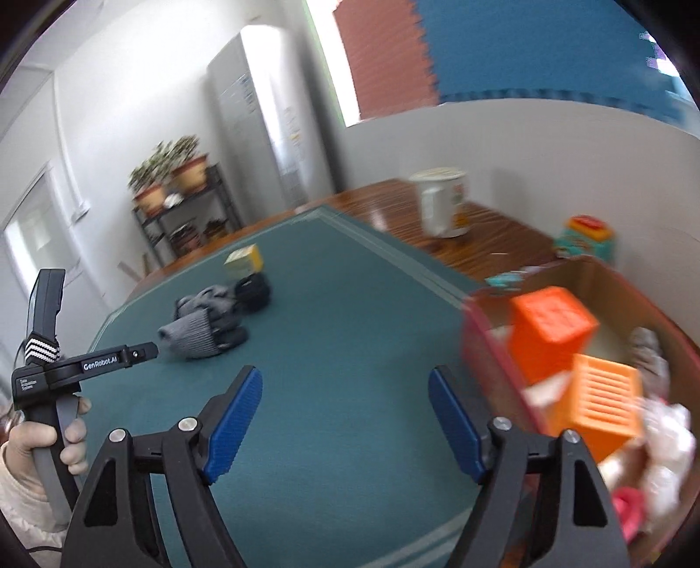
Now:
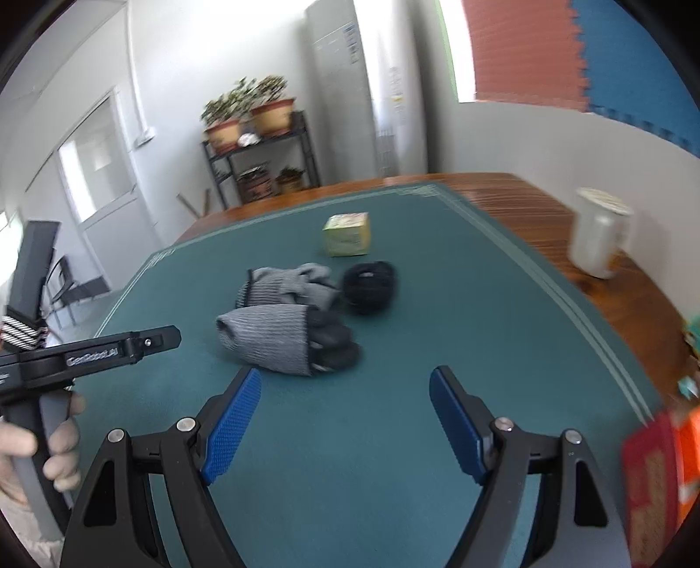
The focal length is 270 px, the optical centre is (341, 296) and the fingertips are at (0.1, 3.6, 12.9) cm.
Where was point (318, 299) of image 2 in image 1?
[221, 307]
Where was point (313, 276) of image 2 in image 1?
[215, 293]
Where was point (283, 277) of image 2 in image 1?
[195, 298]
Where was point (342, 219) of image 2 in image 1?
[238, 253]
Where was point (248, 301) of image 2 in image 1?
[177, 319]
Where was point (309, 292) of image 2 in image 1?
[213, 304]
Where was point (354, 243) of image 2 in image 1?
[248, 268]
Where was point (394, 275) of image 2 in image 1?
[265, 279]
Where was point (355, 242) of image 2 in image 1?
[249, 267]
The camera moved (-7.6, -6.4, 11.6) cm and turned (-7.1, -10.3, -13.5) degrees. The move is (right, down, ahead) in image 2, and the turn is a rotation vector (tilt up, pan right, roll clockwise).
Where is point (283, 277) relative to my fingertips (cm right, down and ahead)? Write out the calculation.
Same point in image 1: (195, 298)
Lens distortion: too large to triangulate
Depth ~ 24.2 cm
Right of the camera = (x - centre x) * depth / focal length = (283 - 341) * 24.2 / 270 = -5.2 cm
Down from the camera = (y - centre y) * depth / focal length = (277 - 296) * 24.2 / 270 = -1.7 cm
From the fingertips = (right, down, depth) - fingertips = (-5.2, -1.7, 24.2) - (0.1, 3.6, 12.9) = (-5.3, -5.3, 11.3) cm
Between the fingers? no
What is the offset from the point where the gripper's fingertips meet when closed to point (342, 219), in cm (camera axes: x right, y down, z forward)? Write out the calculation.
Same point in image 1: (238, 253)
Lens distortion: too large to triangulate
Depth ~ 35.2 cm
Right of the camera ~ 0.1 cm
Down from the camera ~ -10.3 cm
From the fingertips = (right, down, depth) - fingertips = (0.1, -10.3, 35.2) - (0.1, 3.6, 12.9) = (0.0, -13.9, 22.3) cm
Between the fingers? no
